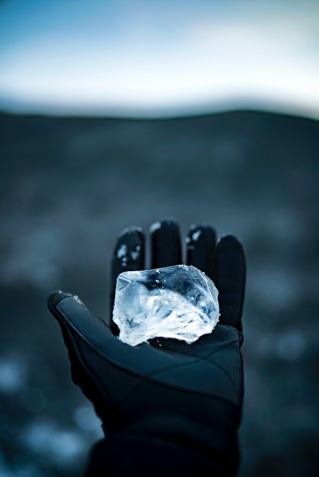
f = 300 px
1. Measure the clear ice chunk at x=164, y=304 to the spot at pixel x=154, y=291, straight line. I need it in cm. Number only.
1.3
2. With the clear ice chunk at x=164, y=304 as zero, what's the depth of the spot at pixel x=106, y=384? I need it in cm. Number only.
-4.0
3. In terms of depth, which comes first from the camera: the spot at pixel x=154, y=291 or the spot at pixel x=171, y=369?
spot at pixel x=171, y=369
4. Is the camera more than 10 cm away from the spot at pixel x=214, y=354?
Yes
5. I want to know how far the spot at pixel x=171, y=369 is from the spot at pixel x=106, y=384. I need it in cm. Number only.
4.2
